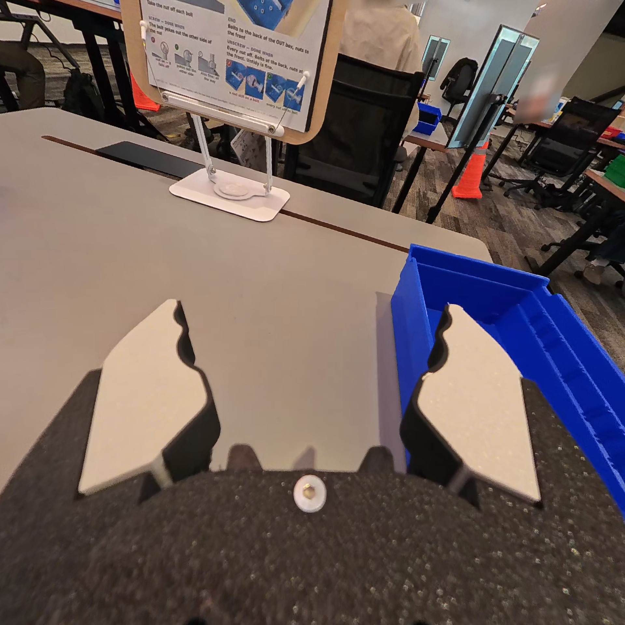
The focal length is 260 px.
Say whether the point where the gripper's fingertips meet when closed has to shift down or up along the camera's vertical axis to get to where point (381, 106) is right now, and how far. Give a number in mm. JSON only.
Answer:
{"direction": "up", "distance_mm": 754}

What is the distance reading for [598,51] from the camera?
4.87 m

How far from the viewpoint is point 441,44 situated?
97.94 inches

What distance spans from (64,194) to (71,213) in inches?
2.65

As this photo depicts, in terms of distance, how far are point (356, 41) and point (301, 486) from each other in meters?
1.46

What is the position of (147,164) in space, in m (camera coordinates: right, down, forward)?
(-0.376, -0.338, 0.599)

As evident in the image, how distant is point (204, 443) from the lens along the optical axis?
2.75 inches

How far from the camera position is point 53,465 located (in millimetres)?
56

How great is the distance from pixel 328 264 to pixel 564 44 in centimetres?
820.5

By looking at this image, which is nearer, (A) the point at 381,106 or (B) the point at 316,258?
(B) the point at 316,258

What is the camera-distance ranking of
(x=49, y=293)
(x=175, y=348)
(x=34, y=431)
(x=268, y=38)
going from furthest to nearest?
1. (x=268, y=38)
2. (x=49, y=293)
3. (x=34, y=431)
4. (x=175, y=348)

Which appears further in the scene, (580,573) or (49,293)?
(49,293)

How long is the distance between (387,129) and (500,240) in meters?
2.05

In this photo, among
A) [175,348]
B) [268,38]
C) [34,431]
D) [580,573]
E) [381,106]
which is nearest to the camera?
[580,573]

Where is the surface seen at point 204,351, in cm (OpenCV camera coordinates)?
(-12.9, 4.7, 31.4)

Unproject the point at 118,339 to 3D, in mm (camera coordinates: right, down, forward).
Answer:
(-223, 31, 303)

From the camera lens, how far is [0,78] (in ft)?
6.74

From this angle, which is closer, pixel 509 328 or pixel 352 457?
pixel 352 457

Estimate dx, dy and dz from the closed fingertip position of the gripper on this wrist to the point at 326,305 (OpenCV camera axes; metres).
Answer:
(0.022, -0.001, 0.263)

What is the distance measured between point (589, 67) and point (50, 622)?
8.61m

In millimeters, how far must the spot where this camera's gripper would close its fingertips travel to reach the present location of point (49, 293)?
375

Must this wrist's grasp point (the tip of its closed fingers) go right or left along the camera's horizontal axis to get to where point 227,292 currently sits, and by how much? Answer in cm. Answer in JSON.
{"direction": "left", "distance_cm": 12.5}

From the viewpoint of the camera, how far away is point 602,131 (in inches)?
106.06

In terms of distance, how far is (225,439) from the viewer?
0.837ft

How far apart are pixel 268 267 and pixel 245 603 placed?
424mm

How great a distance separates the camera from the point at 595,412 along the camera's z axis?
0.28 meters

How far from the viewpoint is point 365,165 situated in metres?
1.20
